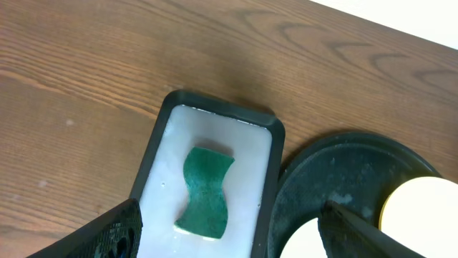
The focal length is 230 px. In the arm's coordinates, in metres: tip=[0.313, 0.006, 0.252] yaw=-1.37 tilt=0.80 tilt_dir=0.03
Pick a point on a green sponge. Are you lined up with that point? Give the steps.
Green sponge: at (202, 221)
Going straight down, the gripper lands at: (199, 208)
Gap right in the picture: about 0.006 m
Gap up in the picture: about -0.016 m
Picture right, in the arm's axes = (cos(yaw), sin(yaw)) = (cos(-1.37), sin(-1.37)) = (0.199, -0.980)
Picture up, in the arm's axes = (-sin(yaw), cos(yaw)) = (0.980, 0.199)
Move = gap right * picture right + gap up * picture up = 0.006 * (0.199, -0.980) + (-0.016) * (0.980, 0.199) = (-0.014, -0.009) m
New position = tip + move = (0.313, 0.006) + (-0.014, -0.009) = (0.299, -0.003) m
Length of the move = sqrt((-0.014)^2 + (-0.009)^2) = 0.017 m
Lined up (within 0.02 m)? 0.017 < 0.02, so yes
